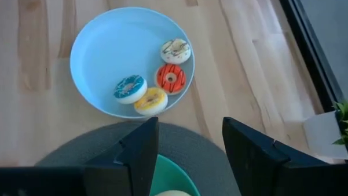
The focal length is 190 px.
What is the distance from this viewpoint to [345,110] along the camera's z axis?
242mm

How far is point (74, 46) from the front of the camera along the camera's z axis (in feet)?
0.942

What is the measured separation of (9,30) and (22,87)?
97 millimetres

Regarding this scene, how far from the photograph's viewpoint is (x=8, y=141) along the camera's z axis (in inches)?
9.94

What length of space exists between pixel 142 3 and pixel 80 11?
0.351 feet

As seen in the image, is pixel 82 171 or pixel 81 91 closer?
pixel 82 171

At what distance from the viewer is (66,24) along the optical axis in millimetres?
310

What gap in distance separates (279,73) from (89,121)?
335 millimetres

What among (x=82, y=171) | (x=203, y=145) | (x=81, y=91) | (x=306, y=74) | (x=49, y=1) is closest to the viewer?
(x=82, y=171)

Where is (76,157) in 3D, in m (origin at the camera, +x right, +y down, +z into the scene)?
(-0.132, 0.080, 0.258)

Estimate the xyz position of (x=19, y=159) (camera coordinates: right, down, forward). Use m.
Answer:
(-0.201, 0.080, 0.249)

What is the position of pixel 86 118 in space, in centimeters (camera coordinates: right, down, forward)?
(-12.6, 3.0, 27.5)

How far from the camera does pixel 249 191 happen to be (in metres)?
0.080

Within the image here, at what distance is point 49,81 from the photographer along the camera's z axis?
0.921ft

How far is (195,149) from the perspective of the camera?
284mm

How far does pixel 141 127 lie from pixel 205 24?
12.23 inches

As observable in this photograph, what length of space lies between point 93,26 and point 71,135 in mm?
173

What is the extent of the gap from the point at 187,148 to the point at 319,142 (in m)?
0.207

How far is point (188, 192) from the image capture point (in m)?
0.244

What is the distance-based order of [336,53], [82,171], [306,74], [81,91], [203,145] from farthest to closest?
[336,53] > [306,74] > [203,145] > [81,91] > [82,171]

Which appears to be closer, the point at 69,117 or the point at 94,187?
the point at 94,187

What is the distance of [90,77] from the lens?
0.940 feet
